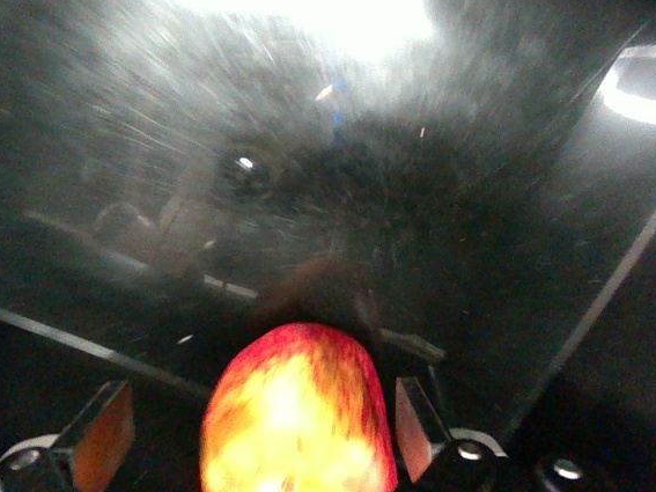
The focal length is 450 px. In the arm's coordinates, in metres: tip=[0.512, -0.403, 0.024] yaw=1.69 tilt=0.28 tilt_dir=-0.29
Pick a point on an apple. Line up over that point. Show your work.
Apple: pixel (299, 411)
Where the gripper would land: (267, 388)
Offset right in the image ≈ 0.014 m
Offset up in the image ≈ 0.008 m (measured in the arm's xy plane; from this camera angle, the point appears below the landing spot)
Image right, in the arm's axes = (cos(yaw), sin(yaw)) = (cos(1.69), sin(1.69)) = (-0.119, 0.993)
Image up, in the arm's axes = (-sin(yaw), cos(yaw)) = (-0.993, -0.119)
Move = offset right × image right + offset up × image up = 0.014 × (-0.119, 0.993) + 0.008 × (-0.993, -0.119) = (-0.010, 0.013) m
Goal = tip + move = (0.512, -0.403) + (-0.010, 0.013) = (0.502, -0.390) m
Length of the move = √((-0.010)² + 0.013²) = 0.016 m
Already lined up (within 0.02 m)? 0.016 < 0.02, so yes
